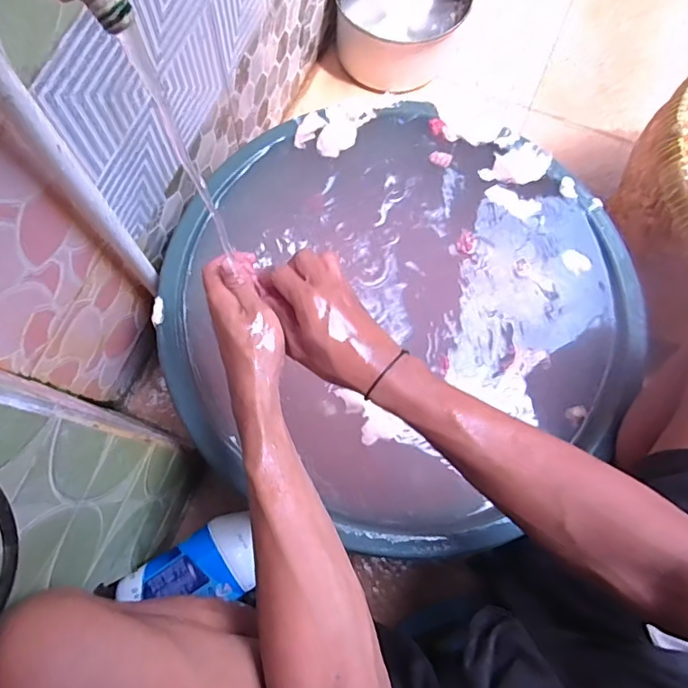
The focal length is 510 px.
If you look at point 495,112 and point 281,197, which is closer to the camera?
point 281,197

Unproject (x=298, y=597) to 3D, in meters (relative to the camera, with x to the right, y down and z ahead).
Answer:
(-0.033, 0.178, 0.358)

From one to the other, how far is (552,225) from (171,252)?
1.497ft

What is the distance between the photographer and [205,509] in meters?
0.73

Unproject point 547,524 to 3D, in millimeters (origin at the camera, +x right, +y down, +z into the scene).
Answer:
(142, 128, 381)

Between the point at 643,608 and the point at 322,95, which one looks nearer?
the point at 643,608

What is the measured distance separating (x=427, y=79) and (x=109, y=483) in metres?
0.83

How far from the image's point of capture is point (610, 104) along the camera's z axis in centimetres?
103.3

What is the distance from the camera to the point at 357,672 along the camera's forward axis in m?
0.34

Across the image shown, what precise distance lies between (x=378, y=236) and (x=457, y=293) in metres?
0.12

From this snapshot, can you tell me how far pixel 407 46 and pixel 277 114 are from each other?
0.24 metres

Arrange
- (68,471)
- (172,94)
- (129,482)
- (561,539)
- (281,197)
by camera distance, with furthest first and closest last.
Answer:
(281,197) > (172,94) > (129,482) > (561,539) > (68,471)

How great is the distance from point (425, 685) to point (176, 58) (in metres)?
0.63

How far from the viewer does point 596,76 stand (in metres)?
1.04

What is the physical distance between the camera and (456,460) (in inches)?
16.08

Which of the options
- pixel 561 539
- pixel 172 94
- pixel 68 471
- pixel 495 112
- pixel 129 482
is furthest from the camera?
pixel 495 112

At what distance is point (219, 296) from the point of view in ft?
1.42

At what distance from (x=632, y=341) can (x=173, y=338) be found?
51.4 centimetres

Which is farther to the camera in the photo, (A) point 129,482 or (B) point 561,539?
(A) point 129,482

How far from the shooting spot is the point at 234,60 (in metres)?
0.64

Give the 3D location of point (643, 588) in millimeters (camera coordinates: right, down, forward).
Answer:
(190, 157, 352)

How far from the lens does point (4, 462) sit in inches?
10.31

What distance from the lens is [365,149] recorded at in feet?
2.16
